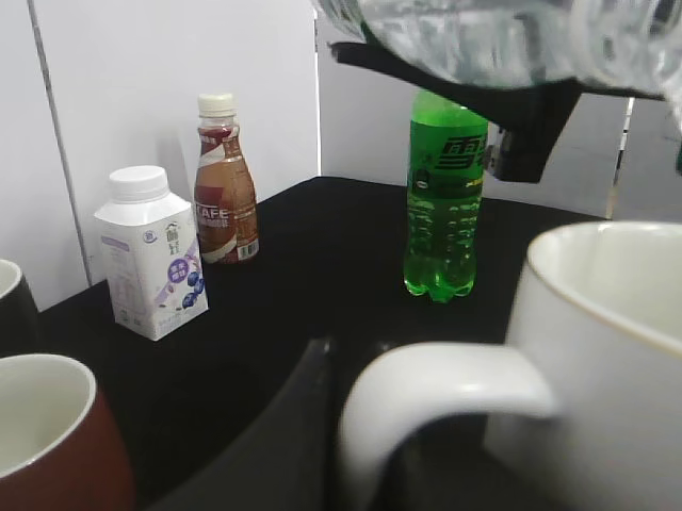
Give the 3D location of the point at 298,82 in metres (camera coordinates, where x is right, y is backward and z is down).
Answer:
(-0.057, -0.706, -0.209)

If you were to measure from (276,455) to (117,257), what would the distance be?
35.4 centimetres

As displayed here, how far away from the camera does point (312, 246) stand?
1.980 feet

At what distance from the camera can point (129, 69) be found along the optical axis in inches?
18.34

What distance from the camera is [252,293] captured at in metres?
0.497

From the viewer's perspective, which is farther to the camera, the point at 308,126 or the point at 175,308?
the point at 308,126

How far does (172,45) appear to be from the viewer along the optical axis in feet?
1.648

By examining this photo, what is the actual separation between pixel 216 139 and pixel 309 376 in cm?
41.8

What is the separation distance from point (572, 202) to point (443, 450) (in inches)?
27.75

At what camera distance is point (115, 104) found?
0.460 m

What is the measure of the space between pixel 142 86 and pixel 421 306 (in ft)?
1.064

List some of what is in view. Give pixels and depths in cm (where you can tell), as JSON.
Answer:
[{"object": "green soda bottle", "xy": [448, 203]}, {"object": "brown drink bottle", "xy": [225, 181], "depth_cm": 49.1}, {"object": "red-brown mug", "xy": [48, 437]}]

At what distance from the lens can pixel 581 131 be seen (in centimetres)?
67.4

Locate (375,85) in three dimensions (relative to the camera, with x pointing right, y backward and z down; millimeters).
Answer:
(50, -758, -220)

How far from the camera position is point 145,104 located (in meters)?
0.487

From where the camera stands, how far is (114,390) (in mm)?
363

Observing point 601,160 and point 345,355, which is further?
point 601,160

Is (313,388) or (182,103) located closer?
(313,388)
